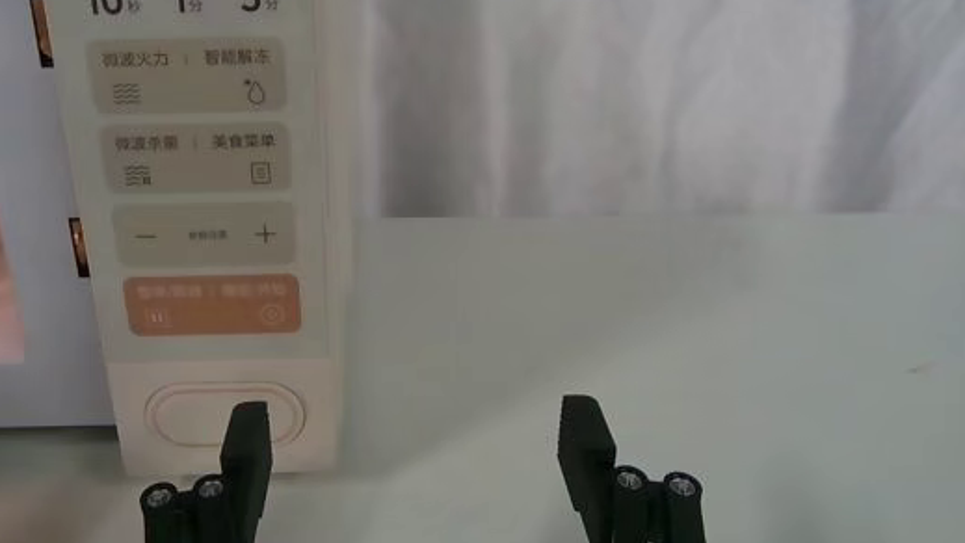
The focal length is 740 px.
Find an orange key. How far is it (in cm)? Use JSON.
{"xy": [211, 309], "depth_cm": 24.9}
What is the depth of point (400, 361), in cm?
36.4
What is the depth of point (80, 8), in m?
0.211
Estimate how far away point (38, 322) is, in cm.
25.0
